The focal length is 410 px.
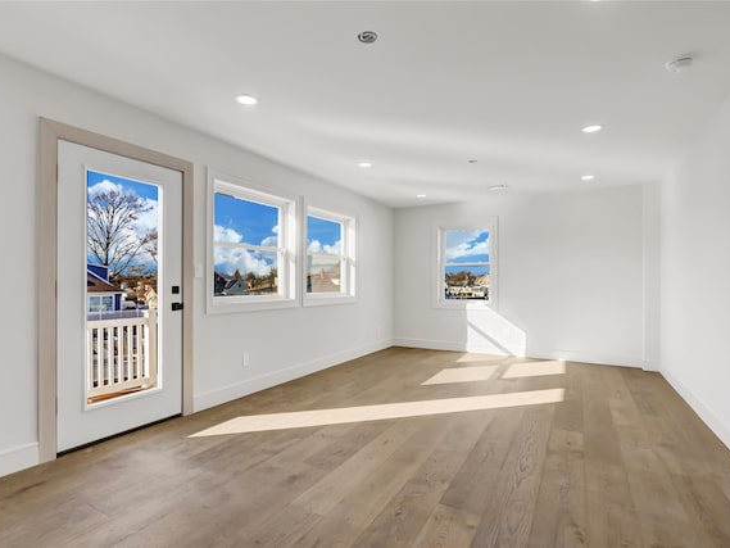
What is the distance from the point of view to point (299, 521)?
200cm

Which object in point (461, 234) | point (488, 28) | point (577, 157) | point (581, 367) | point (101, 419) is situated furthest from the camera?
point (461, 234)

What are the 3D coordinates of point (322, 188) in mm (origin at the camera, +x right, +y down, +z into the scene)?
(-538, -1101, 5319)

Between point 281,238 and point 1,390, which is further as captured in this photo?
point 281,238

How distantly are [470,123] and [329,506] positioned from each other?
2864 millimetres

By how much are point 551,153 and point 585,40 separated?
78.7 inches

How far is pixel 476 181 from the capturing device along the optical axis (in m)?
5.23

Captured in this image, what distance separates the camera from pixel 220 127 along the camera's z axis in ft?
11.6

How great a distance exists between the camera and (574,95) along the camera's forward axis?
2783 millimetres

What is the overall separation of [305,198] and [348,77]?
248cm

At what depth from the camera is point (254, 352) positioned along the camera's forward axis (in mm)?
4247

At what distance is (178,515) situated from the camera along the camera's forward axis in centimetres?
206

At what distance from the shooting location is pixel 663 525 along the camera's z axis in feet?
6.33

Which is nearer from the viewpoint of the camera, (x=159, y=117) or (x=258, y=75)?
(x=258, y=75)

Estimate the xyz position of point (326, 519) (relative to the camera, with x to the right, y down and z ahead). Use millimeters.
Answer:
(-185, 1190, 2017)

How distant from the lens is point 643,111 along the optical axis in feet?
9.89

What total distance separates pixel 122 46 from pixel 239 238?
2.17 m

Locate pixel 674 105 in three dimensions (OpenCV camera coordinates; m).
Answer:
(2.22, -1.21, 2.92)

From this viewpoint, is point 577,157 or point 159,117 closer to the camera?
point 159,117

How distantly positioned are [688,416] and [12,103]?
5423mm

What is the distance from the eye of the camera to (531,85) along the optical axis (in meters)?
2.65

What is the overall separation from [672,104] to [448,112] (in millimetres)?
1581

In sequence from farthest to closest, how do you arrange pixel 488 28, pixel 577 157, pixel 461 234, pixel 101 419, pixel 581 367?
pixel 461 234, pixel 581 367, pixel 577 157, pixel 101 419, pixel 488 28
